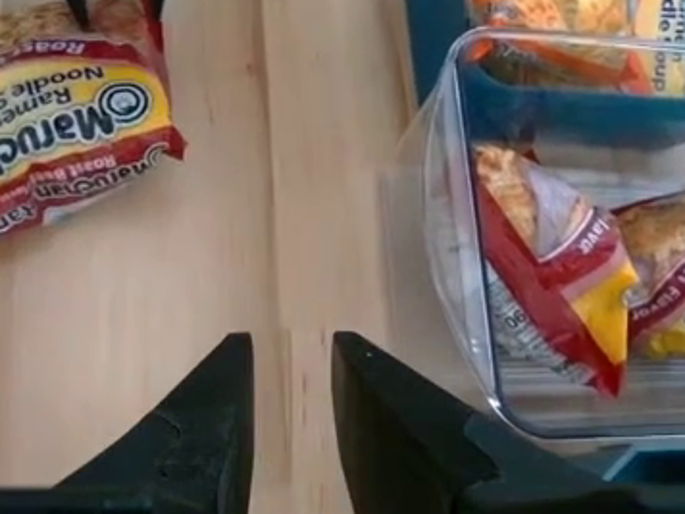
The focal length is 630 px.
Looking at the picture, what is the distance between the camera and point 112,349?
0.274 meters

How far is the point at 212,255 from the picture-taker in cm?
30.1

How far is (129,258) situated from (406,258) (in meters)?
0.142

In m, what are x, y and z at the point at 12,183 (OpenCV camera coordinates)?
(-0.138, -0.031, 0.243)

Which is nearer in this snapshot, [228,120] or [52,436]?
[52,436]

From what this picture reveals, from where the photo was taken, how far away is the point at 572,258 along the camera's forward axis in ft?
0.803

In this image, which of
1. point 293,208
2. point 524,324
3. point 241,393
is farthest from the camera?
point 293,208

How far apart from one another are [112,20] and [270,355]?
17.2 centimetres

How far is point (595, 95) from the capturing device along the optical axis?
0.324m

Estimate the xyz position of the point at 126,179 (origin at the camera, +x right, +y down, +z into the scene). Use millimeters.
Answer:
(-95, -34, 261)

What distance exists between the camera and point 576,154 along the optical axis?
0.383 metres

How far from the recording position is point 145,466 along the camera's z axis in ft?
0.196

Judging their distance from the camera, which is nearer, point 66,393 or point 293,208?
point 66,393

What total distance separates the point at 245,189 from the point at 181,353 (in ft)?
0.292

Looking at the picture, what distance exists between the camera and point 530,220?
0.249m

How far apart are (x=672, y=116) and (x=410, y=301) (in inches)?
6.67

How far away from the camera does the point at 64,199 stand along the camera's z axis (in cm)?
26.0

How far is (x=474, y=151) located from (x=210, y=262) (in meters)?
0.131

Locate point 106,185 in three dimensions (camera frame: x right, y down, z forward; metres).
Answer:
(-0.103, -0.031, 0.261)

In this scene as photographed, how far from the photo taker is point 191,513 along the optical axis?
0.053m

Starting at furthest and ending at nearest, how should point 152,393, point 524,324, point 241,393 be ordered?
point 152,393 > point 524,324 > point 241,393

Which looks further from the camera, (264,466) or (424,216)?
(264,466)

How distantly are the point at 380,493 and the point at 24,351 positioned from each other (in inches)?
9.01
